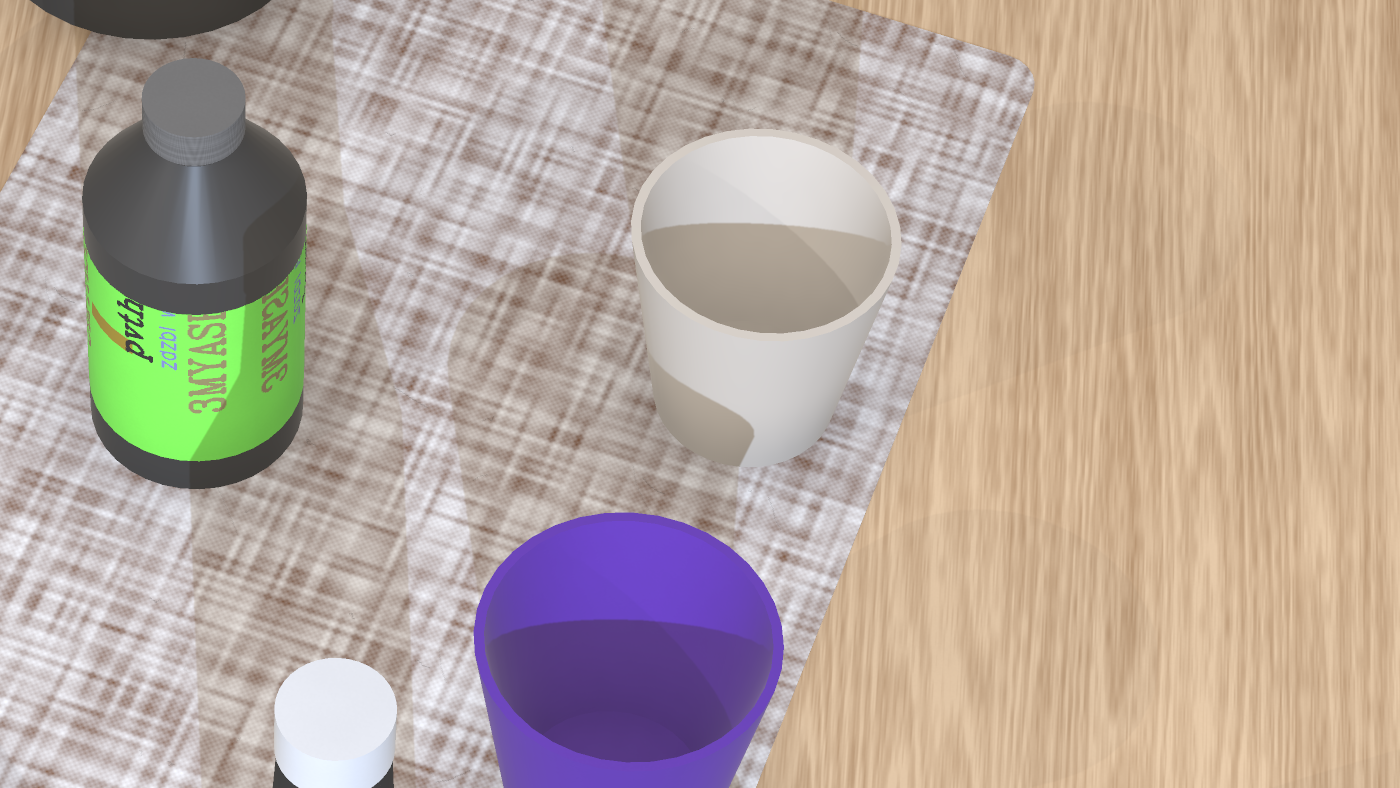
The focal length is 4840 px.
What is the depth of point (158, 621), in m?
1.474
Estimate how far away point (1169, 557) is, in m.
1.517
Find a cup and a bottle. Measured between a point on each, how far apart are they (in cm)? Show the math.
Cup: pixel (760, 271), depth ≈ 153.9 cm
Bottle: pixel (195, 284), depth ≈ 142.1 cm
Offset across the image ≈ 16.7 cm
Depth offset = 153.9 - 142.1 = 11.8 cm
Straight-line distance = √(offset across the image² + depth offset²) = √(16.7² + 11.8²) = 20.4 cm
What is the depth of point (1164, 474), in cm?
153.7
